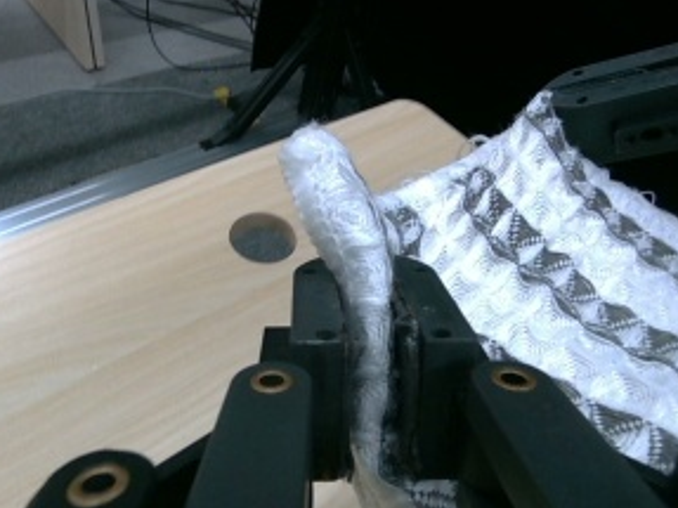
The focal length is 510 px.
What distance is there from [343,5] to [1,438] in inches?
48.39

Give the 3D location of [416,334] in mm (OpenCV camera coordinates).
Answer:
(12, 13, 81)

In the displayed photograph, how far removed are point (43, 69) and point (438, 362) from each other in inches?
67.81

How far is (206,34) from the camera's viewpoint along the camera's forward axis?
1750 millimetres

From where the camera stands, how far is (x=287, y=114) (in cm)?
154.3

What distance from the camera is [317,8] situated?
1268 millimetres

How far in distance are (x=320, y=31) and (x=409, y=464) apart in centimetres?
135.1

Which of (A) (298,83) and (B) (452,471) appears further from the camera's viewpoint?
(A) (298,83)

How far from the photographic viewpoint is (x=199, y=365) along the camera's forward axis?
0.302 meters

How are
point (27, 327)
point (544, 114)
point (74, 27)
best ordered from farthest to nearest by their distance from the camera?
point (74, 27), point (27, 327), point (544, 114)

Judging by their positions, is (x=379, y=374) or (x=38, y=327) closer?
(x=379, y=374)

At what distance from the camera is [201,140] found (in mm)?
1373

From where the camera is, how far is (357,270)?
0.305 ft

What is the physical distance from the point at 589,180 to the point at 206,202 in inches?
11.73

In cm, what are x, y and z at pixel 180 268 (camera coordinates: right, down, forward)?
(-10.7, 1.0, 34.3)

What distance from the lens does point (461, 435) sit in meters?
0.075

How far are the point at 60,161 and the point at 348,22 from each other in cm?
79.6

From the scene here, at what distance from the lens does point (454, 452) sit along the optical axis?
0.078m

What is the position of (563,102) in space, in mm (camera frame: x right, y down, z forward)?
(66, -45, 154)

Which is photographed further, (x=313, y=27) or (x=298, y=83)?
(x=298, y=83)

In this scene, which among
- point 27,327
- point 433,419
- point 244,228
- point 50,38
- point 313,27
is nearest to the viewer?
point 433,419

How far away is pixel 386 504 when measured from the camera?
8.8 centimetres

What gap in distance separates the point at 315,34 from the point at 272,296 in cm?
111.8
